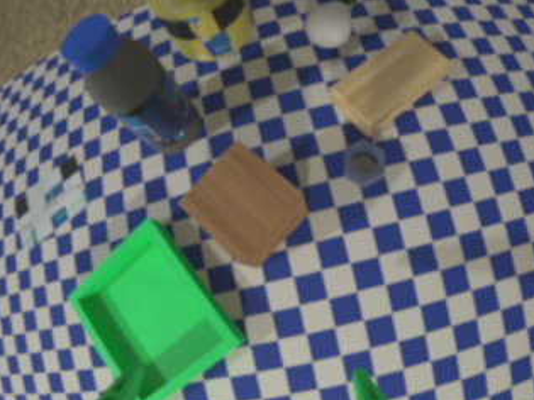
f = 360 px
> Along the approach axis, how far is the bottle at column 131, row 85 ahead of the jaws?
Around 80 mm
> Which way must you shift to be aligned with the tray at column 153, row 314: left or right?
Left
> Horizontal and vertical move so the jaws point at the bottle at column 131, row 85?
Left: 64 mm, up: 117 mm
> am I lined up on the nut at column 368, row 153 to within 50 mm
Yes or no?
No
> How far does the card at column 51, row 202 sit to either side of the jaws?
Left: 181 mm
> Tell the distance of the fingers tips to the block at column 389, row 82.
Around 197 mm
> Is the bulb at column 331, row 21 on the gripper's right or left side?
Right
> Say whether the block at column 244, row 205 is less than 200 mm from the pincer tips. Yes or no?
Yes
